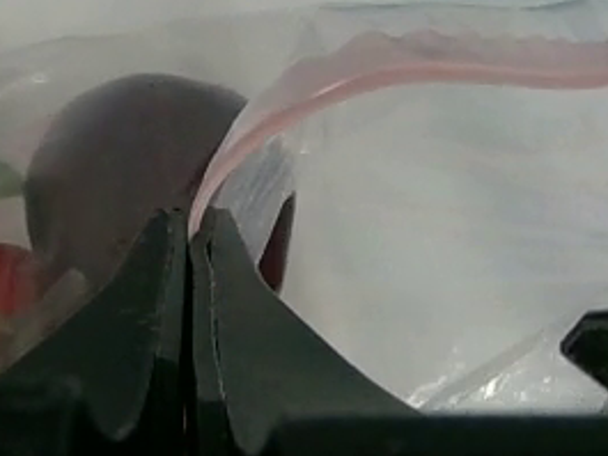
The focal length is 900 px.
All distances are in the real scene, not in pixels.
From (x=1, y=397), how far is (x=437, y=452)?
0.055ft

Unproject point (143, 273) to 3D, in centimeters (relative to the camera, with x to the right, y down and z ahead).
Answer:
(-2.0, 0.6, 11.1)

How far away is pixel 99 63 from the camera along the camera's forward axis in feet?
1.30

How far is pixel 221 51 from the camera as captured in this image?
427mm

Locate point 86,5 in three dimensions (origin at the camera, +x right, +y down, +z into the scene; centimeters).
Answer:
(-10.1, -10.2, 39.8)

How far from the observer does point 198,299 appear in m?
0.11

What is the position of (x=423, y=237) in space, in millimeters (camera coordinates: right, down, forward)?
(59, 4, 471)

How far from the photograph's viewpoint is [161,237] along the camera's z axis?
0.418 ft

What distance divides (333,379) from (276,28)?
0.38 m

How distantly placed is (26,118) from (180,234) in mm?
271

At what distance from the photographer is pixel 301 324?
97 millimetres

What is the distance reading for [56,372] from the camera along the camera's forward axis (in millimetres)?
82

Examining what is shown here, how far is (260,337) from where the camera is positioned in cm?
9.3

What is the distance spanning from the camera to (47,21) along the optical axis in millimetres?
388

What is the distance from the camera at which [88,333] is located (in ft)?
0.30

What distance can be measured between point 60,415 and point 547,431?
0.02 meters
